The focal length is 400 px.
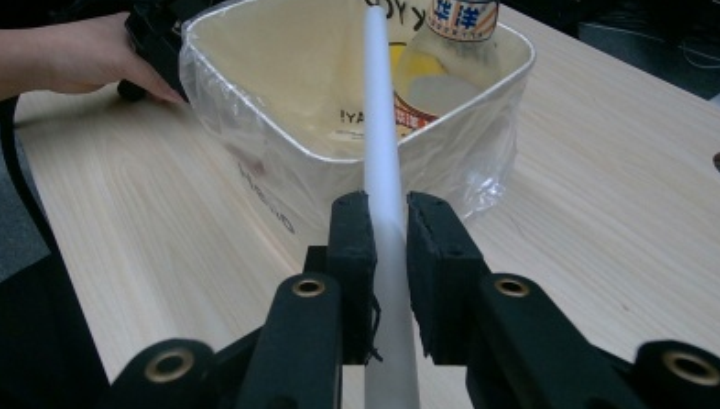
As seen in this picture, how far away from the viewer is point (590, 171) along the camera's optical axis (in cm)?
36.4

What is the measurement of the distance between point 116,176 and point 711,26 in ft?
7.972

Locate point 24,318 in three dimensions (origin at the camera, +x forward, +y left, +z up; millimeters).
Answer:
(335, 287, -97)

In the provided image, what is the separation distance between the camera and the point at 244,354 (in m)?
0.067

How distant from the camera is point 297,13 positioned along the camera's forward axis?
27.6 centimetres

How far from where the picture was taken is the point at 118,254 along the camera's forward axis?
29.6 centimetres

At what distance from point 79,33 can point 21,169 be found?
0.186 meters

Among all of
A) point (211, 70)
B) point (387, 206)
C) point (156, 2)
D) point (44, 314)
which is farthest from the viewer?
point (44, 314)

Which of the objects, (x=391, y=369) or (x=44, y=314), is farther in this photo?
(x=44, y=314)

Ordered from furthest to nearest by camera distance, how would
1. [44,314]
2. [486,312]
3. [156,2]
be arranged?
[44,314] > [156,2] > [486,312]

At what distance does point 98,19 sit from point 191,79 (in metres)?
0.207

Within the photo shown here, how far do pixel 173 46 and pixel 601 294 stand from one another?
387 mm

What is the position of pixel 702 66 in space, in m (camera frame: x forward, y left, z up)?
(1.589, -1.362, 0.547)

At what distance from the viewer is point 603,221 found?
33.0cm

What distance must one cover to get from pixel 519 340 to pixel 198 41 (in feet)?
0.769

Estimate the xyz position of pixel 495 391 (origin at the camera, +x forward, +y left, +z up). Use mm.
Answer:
(68, -23, -31)

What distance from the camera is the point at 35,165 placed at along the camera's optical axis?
34.8 centimetres

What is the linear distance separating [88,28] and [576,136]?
1.489ft

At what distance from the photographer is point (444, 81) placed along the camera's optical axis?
0.710 ft

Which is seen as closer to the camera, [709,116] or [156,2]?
[156,2]

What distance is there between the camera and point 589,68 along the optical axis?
468 mm

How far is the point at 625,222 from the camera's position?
12.95 inches

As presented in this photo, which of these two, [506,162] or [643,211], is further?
[643,211]
